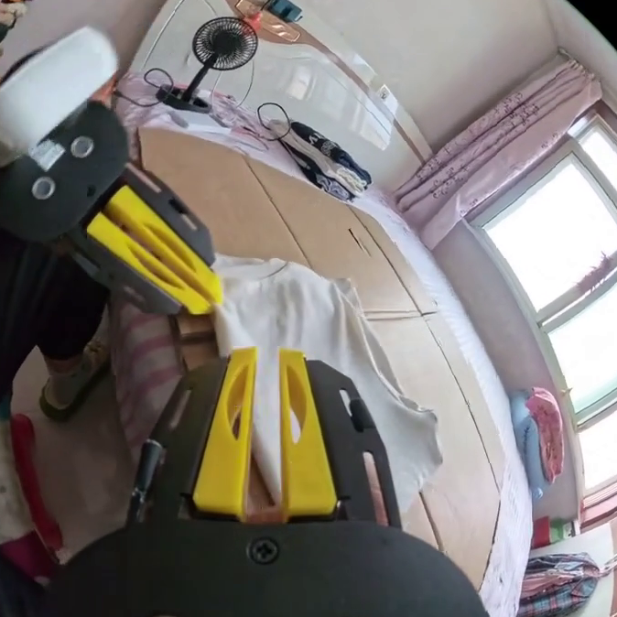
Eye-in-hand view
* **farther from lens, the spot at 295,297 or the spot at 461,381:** The spot at 461,381
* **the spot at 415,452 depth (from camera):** 14.3 inches
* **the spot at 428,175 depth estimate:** 87.6 inches
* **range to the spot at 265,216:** 21.0 inches
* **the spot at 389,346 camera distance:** 22.5 inches
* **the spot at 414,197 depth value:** 92.6 inches
